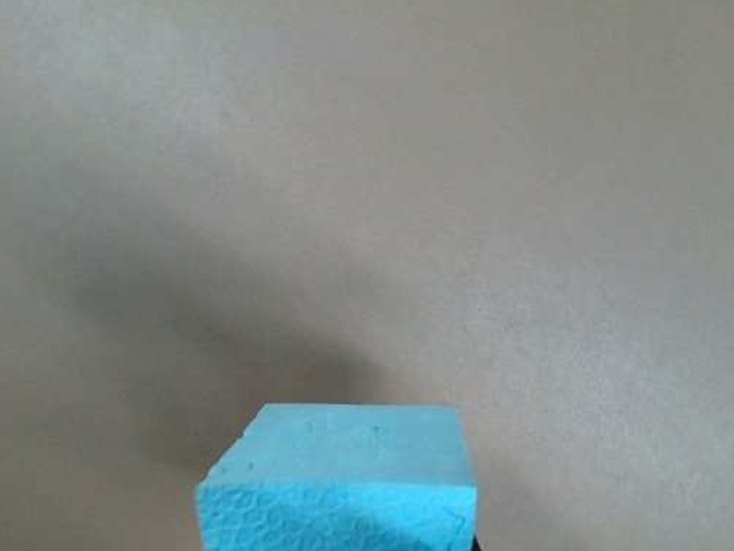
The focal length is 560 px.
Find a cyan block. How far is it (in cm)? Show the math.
Location: (337, 509)
Edge pixels: (202, 536), (473, 536)
Size in the image = 473 - 202 = 271 px
Physical size: about 5.4 cm
Distance = focal length * physical size / size in the image = 560 * 5.4 / 271 = 11.2 cm
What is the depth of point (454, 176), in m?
0.238
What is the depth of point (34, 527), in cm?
24.3
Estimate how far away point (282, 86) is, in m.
0.238
